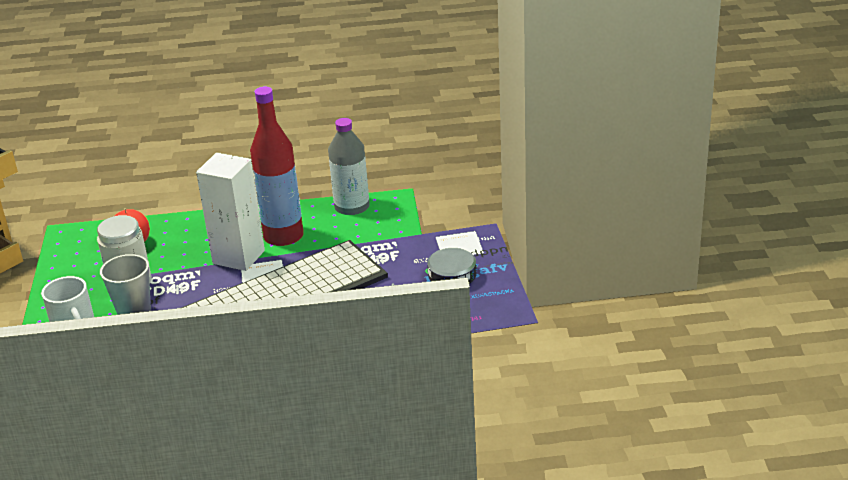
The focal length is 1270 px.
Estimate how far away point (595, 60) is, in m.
3.08
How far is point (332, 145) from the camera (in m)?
2.35
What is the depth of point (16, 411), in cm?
164.1
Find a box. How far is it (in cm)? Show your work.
Position in the image: (231, 211)
Edge pixels: (221, 154), (239, 269)
Apparent span = √((239 − 221)² + (269 − 154)²) = 116 px
Real span ≈ 21.0 cm
Depth = focal length × real span / apparent span = 1270 × 21.0 / 116 = 229.9 cm
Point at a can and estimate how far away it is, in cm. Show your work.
Position in the image: (451, 265)
Edge pixels: (427, 263), (475, 266)
Apparent span = √((475 − 427)² + (266 − 263)²) = 48 px
Real span ≈ 8.4 cm
Depth = focal length × real span / apparent span = 1270 × 8.4 / 48 = 222.2 cm
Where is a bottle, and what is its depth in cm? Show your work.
Position in the image: (348, 170)
Edge pixels: (330, 168), (365, 164)
Apparent span = √((365 − 330)² + (168 − 164)²) = 35 px
Real span ≈ 6.5 cm
Depth = focal length × real span / apparent span = 1270 × 6.5 / 35 = 235.9 cm
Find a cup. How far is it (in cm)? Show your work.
Position in the image: (128, 283)
Edge pixels: (106, 286), (148, 282)
Apparent span = √((148 − 106)² + (286 − 282)²) = 42 px
Real span ≈ 6.8 cm
Depth = focal length × real span / apparent span = 1270 × 6.8 / 42 = 205.6 cm
